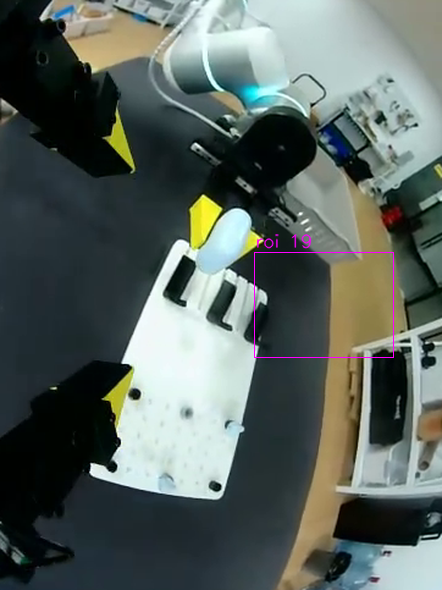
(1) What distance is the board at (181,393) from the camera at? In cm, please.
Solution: 26.4 centimeters
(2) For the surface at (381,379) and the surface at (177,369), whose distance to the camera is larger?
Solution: the surface at (381,379)
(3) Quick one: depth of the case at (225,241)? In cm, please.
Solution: 18.5 centimeters
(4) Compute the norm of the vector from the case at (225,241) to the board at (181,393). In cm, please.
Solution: 17.3 centimeters
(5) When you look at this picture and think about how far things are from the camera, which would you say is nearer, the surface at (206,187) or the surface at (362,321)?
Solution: the surface at (206,187)
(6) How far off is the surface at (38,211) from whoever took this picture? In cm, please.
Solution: 23.1 centimeters
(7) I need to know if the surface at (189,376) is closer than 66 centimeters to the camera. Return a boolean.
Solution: true
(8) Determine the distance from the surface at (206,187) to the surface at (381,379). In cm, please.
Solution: 198.2 centimeters
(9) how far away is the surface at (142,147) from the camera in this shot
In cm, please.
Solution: 34.6 centimeters
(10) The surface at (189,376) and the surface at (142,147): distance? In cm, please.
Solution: 34.1 centimeters
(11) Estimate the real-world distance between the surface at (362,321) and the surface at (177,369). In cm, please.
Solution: 228.2 centimeters
